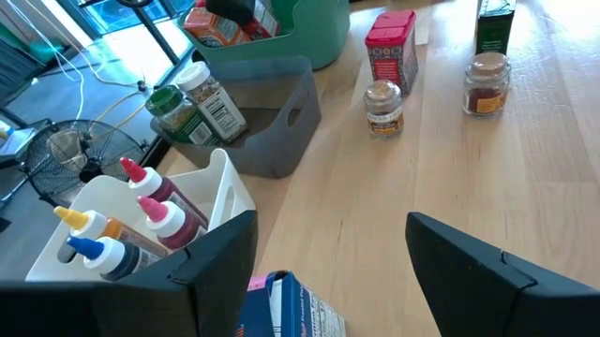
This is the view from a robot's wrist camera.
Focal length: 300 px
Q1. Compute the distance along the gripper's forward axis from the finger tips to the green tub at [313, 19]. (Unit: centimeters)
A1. 37.1 centimetres

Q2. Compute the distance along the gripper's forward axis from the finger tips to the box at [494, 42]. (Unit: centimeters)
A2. 25.0 centimetres

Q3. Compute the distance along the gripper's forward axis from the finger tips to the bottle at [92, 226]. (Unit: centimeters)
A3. 14.1 centimetres

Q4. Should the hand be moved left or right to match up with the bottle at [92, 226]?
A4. left

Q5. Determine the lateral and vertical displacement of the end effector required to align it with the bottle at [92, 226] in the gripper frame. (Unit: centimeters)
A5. left by 20.1 centimetres, then down by 8.4 centimetres

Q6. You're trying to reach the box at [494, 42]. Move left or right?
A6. right

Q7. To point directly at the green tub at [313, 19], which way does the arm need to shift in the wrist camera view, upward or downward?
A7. up

